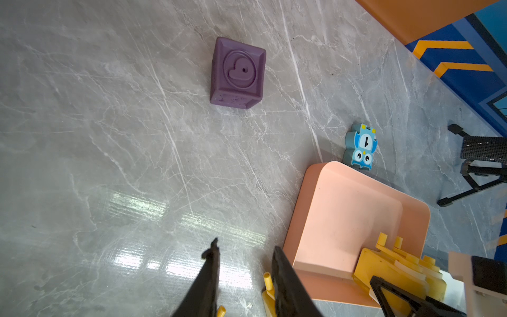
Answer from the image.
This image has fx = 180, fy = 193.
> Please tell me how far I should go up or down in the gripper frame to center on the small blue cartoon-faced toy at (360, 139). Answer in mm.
24 mm down.
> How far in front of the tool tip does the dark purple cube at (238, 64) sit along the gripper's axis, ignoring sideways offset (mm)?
155 mm.
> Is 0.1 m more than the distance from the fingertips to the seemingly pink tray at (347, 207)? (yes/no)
No.
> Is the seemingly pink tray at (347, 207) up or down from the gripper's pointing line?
Down.
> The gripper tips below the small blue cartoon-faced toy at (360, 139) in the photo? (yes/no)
Yes.
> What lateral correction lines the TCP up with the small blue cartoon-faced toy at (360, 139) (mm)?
189 mm to the right.
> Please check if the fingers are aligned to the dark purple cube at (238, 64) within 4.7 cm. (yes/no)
No.
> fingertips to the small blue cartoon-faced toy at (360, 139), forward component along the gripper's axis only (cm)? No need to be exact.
22 cm.
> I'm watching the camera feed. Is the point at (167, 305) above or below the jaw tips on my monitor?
Below.
